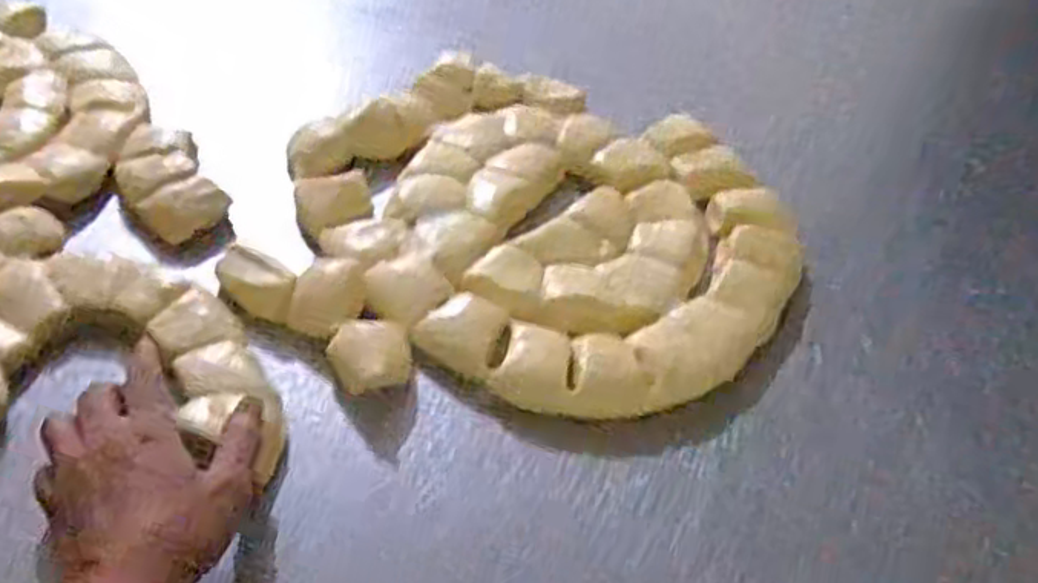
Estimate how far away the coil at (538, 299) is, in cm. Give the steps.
Opposite edges: (288, 144), (802, 279)
True span ~ 35.3 cm
Span in the image = sqrt((802 - 288)**2 + (279 - 144)**2) = 531 px
Focal length ~ 950 px
Distance = focal length * true span / span in the image = 950 * 35.3 / 531 = 63.2 cm
